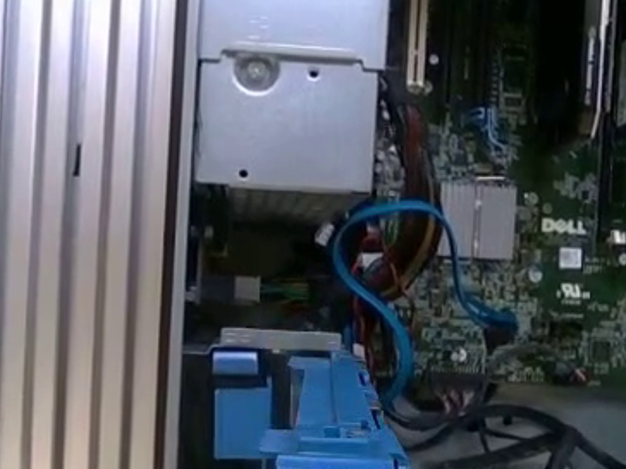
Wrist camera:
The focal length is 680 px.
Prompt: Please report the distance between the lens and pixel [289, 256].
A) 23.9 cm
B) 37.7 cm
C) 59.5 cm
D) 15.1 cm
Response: B) 37.7 cm

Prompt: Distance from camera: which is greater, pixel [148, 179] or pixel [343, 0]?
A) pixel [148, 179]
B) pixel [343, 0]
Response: A) pixel [148, 179]

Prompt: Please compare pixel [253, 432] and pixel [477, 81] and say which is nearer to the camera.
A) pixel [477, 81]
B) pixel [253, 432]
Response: B) pixel [253, 432]

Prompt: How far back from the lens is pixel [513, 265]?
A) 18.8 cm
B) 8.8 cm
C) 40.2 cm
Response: C) 40.2 cm

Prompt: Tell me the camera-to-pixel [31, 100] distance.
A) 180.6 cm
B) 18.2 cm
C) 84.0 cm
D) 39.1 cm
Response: D) 39.1 cm

